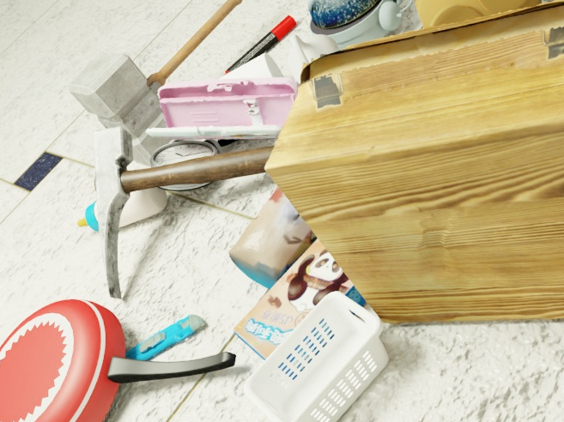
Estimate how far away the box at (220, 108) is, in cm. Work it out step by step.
Edges: (160, 106), (293, 101)
Real size across the line of sight ≈ 17.8 cm
Size in the image = √((293 − 160)² + (106 − 101)²) = 133 px
Focal length ≈ 790 px
Distance from the camera = focal length × real size ÷ size in the image = 790 × 17.8 ÷ 133 = 105.7 cm
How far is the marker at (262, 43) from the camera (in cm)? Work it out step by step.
Edges: (227, 74), (292, 16)
Real size across the line of sight ≈ 14.0 cm
Size in the image = √((292 − 227)² + (74 − 16)²) = 87 px
Distance from the camera = focal length × real size ÷ size in the image = 790 × 14.0 ÷ 87 = 127.1 cm
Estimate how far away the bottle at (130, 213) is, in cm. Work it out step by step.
Edges: (77, 222), (167, 200)
Real size across the line of sight ≈ 13.1 cm
Size in the image = √((167 − 77)² + (222 − 200)²) = 93 px
Distance from the camera = focal length × real size ÷ size in the image = 790 × 13.1 ÷ 93 = 111.3 cm
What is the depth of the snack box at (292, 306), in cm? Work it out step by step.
Edges: (342, 269), (257, 354)
Real size across the line of sight ≈ 12.2 cm
Size in the image = √((342 − 257)² + (354 − 269)²) = 120 px
Distance from the camera = focal length × real size ÷ size in the image = 790 × 12.2 ÷ 120 = 80.3 cm
